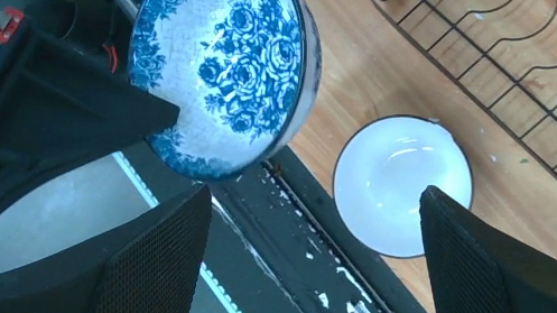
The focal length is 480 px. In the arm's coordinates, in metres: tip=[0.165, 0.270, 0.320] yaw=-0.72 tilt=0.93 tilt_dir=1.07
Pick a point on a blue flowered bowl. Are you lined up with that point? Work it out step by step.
Blue flowered bowl: at (226, 44)
Spot straight below the gripper: (416, 164)
Offset right in the picture ≈ -0.089 m
Offset up in the picture ≈ 0.074 m
Picture right, in the arm's axes = (cos(yaw), sin(yaw)) = (cos(-0.72), sin(-0.72)) = (0.752, -0.659)
Picture up, in the arm's axes = (-sin(yaw), cos(yaw)) = (0.659, 0.752)
Move = offset right × picture right + offset up × picture up = -0.089 × (0.752, -0.659) + 0.074 × (0.659, 0.752) = (-0.018, 0.114) m
Target = tip + move = (0.165, 0.270) + (-0.018, 0.114) = (0.147, 0.384) m
Length of the move = √((-0.018)² + 0.114²) = 0.115 m
Lined up (within 0.02 m)? 0.115 ≥ 0.02, so no
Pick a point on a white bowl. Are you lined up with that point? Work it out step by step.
White bowl: at (401, 156)
Spot straight below the gripper: (416, 164)
Offset right in the picture ≈ -0.012 m
Offset up in the picture ≈ 0.006 m
Picture right, in the arm's axes = (cos(yaw), sin(yaw)) = (cos(-0.72), sin(-0.72)) = (0.752, -0.659)
Picture up, in the arm's axes = (-sin(yaw), cos(yaw)) = (0.659, 0.752)
Move = offset right × picture right + offset up × picture up = -0.012 × (0.752, -0.659) + 0.006 × (0.659, 0.752) = (-0.005, 0.012) m
Target = tip + move = (0.165, 0.270) + (-0.005, 0.012) = (0.160, 0.282) m
Length of the move = √((-0.005)² + 0.012²) = 0.013 m
Lined up (within 0.02 m)? 0.013 < 0.02, so yes
